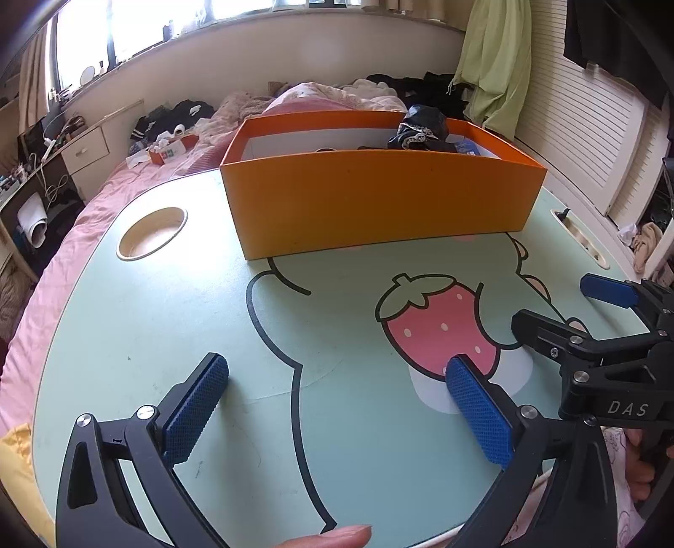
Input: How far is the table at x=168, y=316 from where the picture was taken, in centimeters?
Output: 13.3 cm
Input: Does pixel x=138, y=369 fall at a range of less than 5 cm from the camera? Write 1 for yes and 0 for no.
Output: 0
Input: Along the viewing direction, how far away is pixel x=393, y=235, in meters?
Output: 0.170 m
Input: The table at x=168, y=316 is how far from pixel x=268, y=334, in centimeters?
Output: 6.8 cm
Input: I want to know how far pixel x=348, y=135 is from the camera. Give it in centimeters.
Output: 23.0 cm
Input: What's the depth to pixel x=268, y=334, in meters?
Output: 0.127 m
